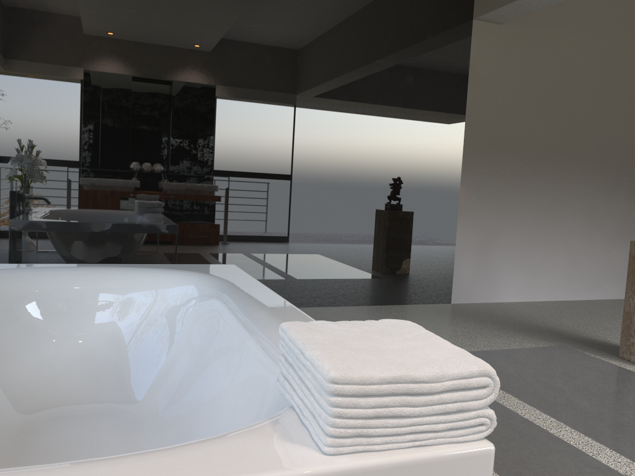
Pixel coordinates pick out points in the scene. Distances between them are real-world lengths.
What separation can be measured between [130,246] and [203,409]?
217 cm

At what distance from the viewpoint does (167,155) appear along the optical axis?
144 inches

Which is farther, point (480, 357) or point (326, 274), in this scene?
point (326, 274)

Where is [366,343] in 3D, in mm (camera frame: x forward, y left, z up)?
(980, -88, -198)

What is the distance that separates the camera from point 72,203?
3.49 metres

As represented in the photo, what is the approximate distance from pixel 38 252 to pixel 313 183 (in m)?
1.89

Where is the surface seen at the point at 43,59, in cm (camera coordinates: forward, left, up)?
(336, 167, 105)

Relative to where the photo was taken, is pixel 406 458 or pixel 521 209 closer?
pixel 406 458

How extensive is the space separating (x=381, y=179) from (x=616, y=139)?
245cm

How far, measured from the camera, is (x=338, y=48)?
4.02 m

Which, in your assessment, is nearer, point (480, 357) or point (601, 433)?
point (601, 433)

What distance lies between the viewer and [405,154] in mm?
4304

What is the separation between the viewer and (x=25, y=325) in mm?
2157

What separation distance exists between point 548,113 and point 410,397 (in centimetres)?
451

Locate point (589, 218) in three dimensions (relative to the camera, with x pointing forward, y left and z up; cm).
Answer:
(504, -249, 13)

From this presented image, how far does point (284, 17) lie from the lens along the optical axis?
12.7 ft

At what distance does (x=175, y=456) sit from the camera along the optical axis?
31.2 inches

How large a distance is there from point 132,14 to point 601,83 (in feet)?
13.1

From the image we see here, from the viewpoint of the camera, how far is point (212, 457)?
797 millimetres

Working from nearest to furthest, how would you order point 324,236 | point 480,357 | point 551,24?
point 480,357 → point 324,236 → point 551,24

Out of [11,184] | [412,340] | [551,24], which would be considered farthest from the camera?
[551,24]

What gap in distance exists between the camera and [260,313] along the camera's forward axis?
1.73 metres

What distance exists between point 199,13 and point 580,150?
346 centimetres
